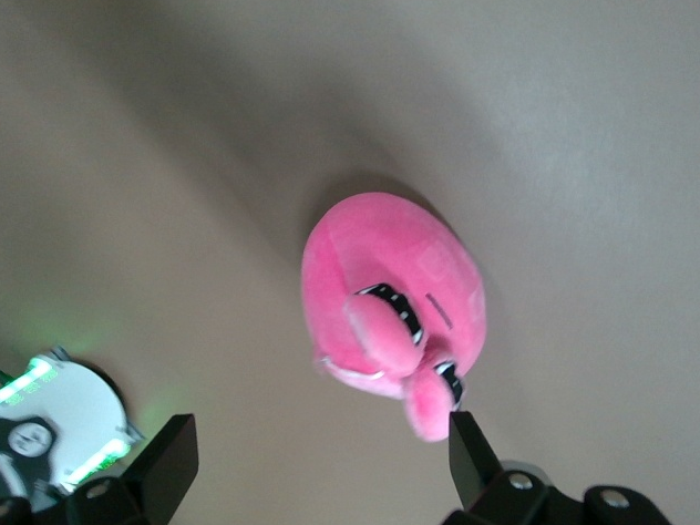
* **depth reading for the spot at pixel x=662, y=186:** 13.9 inches.
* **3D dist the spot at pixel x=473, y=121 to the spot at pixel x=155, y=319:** 17.5 inches.
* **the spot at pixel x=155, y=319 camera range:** 21.6 inches.
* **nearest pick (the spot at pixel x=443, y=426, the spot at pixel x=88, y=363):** The spot at pixel x=443, y=426.
